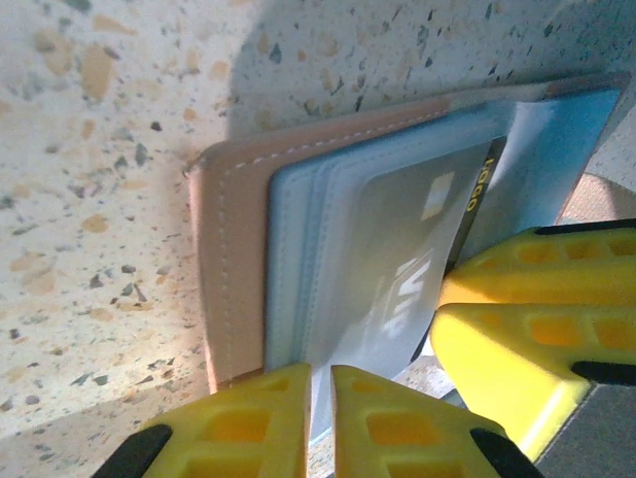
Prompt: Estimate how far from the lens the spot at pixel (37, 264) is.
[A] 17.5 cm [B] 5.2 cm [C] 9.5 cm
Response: [B]

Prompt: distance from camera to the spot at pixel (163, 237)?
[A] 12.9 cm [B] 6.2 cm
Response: [B]

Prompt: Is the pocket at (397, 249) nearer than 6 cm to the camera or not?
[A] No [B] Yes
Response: [A]

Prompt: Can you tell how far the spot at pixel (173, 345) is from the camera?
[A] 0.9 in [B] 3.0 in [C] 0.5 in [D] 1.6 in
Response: [B]

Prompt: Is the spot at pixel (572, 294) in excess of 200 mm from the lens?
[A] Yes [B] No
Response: [B]

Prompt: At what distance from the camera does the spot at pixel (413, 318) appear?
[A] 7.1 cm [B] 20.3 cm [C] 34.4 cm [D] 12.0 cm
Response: [D]

